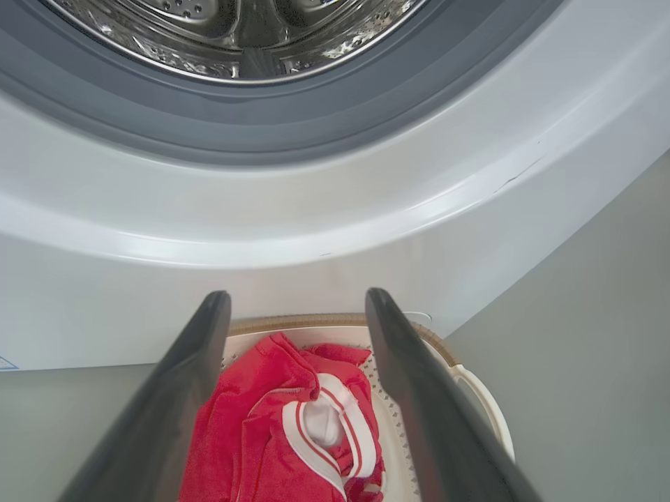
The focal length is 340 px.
### i need the depth for the spot at (641, 190)
[cm] A rough figure will do.
26

### how far between the spot at (466, 300) and the spot at (275, 310)
[cm] A rough figure will do.
21

### For this image, determine the depth of the spot at (315, 484). [cm] A rough figure will do.
29

